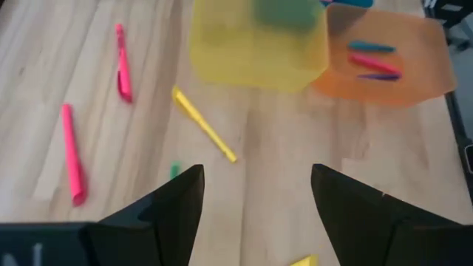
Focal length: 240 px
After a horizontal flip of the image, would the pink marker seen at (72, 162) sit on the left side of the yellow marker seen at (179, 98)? no
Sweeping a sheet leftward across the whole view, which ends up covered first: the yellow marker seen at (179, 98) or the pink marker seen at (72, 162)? the yellow marker
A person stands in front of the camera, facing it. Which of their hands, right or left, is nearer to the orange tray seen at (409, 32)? left
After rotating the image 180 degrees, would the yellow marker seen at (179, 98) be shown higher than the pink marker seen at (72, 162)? no
